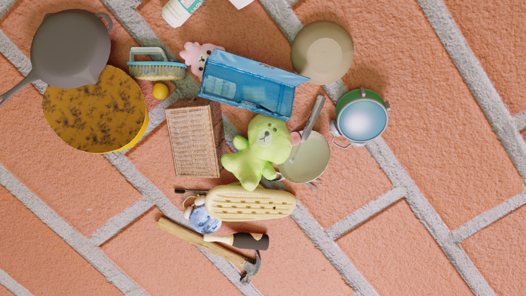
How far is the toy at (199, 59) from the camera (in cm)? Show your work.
Edges: (224, 48), (199, 80)
Real size ≈ 9.7 cm
Size in pixels = √((224 - 199)² + (80 - 48)²) = 41 px
Focal length ≈ 380 px
Depth = focal length × real size / size in pixels = 380 × 9.7 / 41 = 89.9 cm
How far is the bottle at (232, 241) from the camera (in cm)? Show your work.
Edges: (202, 237), (269, 242)
Real size ≈ 18.7 cm
Size in pixels = √((269 - 202)² + (242 - 237)²) = 67 px
Depth = focal length × real size / size in pixels = 380 × 18.7 / 67 = 106.1 cm
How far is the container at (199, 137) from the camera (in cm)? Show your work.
Edges: (195, 97), (195, 177)
Real size ≈ 19.9 cm
Size in pixels = 177 - 97 = 80 px
Depth = focal length × real size / size in pixels = 380 × 19.9 / 80 = 94.5 cm
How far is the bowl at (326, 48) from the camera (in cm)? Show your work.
Edges: (322, 20), (322, 85)
Real size ≈ 15.2 cm
Size in pixels = 85 - 20 = 65 px
Depth = focal length × real size / size in pixels = 380 × 15.2 / 65 = 88.9 cm
